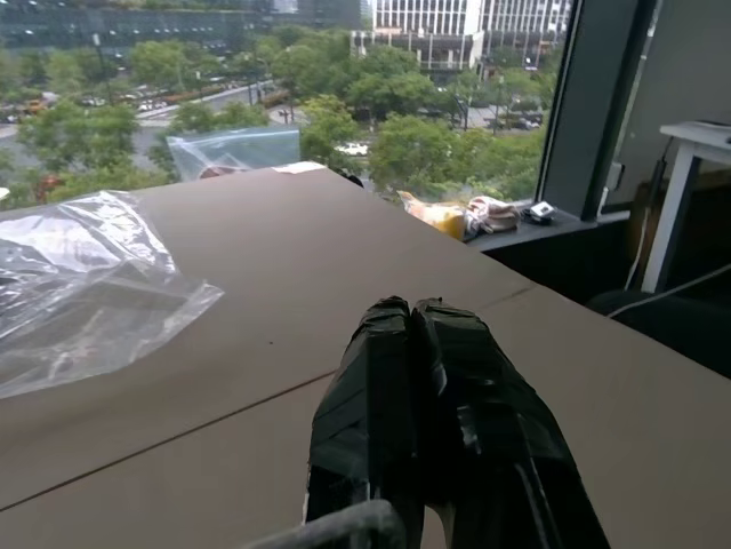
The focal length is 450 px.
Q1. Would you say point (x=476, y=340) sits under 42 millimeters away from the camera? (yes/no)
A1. No

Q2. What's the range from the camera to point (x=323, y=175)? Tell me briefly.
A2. Looks like 766 millimeters.

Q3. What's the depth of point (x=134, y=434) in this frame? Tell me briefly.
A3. The depth is 261 millimeters.

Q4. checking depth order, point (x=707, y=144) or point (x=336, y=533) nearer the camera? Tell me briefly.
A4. Point (x=336, y=533) is nearer.

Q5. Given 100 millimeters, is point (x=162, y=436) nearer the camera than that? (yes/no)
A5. No

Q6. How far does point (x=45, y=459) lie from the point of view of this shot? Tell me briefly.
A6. 245 millimeters.

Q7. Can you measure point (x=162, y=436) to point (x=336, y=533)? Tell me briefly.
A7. approx 240 millimeters

